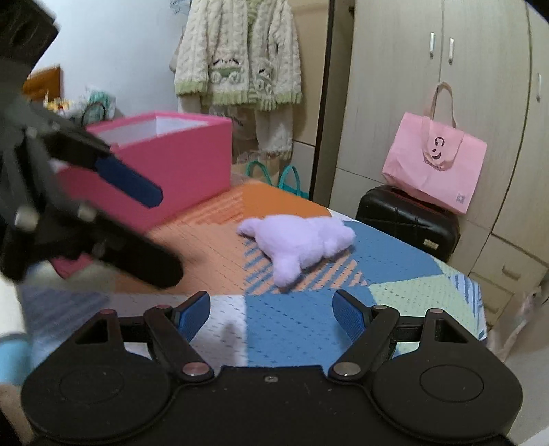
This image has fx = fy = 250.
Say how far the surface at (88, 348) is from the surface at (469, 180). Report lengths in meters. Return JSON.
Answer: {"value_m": 0.863}
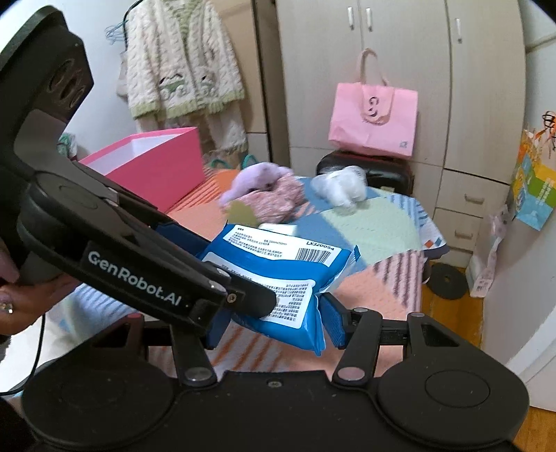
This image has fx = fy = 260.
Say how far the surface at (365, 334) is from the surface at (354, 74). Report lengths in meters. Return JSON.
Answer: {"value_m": 1.040}
